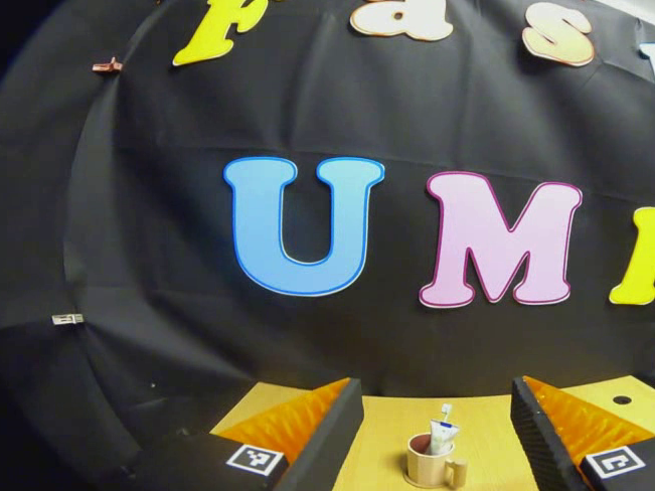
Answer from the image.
d(the spot at pixel [372, 338], the toothpaste tube at pixel [442, 433]) (metres): 0.325
the toothpaste tube at pixel [442, 433] depth estimate (metres): 0.381
d(the spot at pixel [421, 37], the spot at pixel [485, 309]) (metres): 0.709
the spot at pixel [372, 338] vs the spot at pixel [426, 104] closest: spot at pixel [426, 104]
depth of the spot at pixel [485, 309] (metres): 0.615
